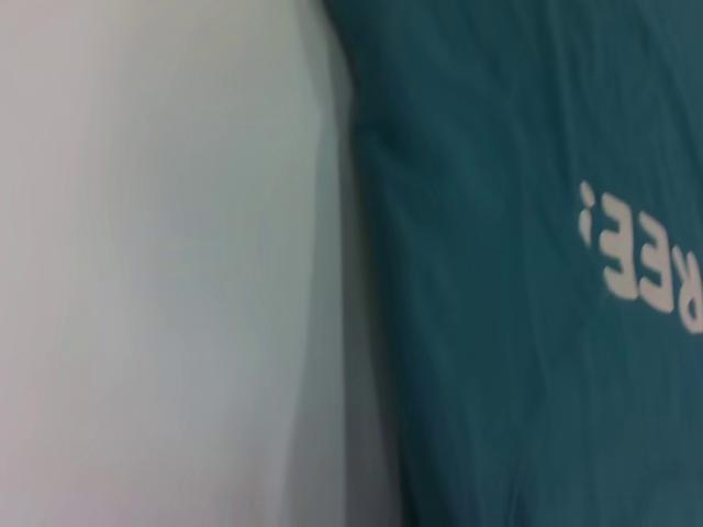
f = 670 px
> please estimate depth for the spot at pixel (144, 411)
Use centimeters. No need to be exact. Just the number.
17
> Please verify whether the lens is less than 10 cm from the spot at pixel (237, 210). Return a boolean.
false
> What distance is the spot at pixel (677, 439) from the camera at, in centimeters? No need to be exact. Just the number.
35
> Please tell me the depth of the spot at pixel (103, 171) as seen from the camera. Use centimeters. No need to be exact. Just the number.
17
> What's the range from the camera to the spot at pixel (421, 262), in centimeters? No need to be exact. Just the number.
23
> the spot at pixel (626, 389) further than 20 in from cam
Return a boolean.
false
